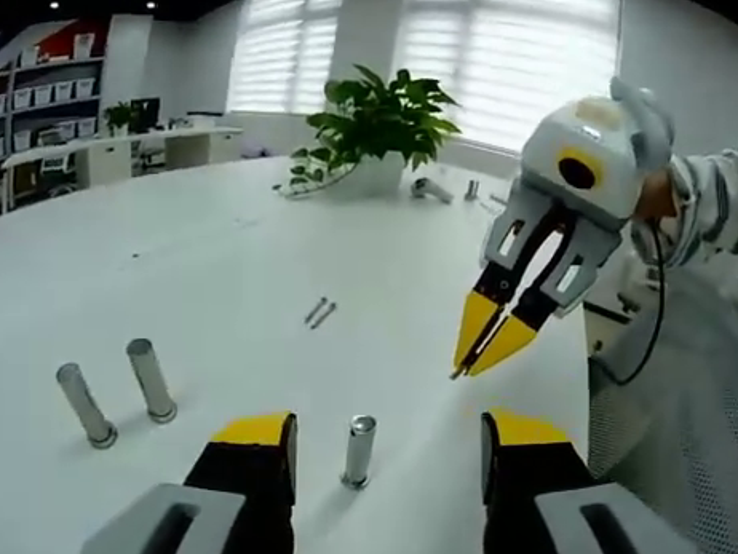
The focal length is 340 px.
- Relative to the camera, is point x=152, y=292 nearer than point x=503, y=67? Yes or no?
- Yes.
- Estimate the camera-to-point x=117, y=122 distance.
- 7.5 ft, roughly.
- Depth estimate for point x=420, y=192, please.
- It's roughly 3.2 ft from the lens.
